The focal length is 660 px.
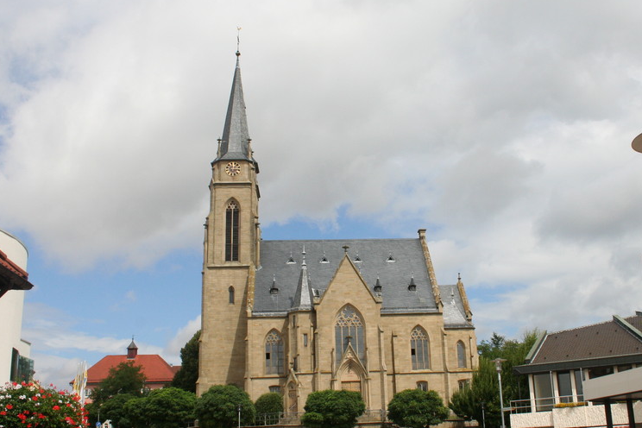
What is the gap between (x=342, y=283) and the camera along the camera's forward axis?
57284mm

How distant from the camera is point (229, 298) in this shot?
6038 cm

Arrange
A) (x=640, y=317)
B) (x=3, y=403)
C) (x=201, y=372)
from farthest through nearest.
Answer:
(x=201, y=372) > (x=640, y=317) > (x=3, y=403)

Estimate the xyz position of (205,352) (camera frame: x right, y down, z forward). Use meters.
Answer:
(-10.11, 12.20, 58.58)

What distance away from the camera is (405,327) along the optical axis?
2311 inches

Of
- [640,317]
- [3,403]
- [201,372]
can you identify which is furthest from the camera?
[201,372]

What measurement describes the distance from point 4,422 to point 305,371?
46231 millimetres

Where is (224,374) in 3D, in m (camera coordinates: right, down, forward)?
(-8.38, 14.06, 57.94)

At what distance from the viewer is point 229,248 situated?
204 feet

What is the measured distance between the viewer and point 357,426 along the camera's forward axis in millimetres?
48689

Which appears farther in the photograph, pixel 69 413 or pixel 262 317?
pixel 262 317

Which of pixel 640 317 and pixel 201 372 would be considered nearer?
pixel 640 317

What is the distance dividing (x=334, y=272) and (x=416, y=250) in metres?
9.05

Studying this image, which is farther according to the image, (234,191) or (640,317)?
(234,191)

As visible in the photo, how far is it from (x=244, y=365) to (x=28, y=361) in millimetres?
24524

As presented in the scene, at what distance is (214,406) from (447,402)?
20.1 m

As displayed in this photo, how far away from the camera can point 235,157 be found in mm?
64748

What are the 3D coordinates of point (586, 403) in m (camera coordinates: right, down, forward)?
(14.67, 10.47, 35.62)

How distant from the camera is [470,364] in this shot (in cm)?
5842

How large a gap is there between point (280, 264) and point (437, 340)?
54.7 ft

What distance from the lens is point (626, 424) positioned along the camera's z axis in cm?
3394

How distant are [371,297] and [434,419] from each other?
13.5 metres

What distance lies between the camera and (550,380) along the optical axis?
38.1 m
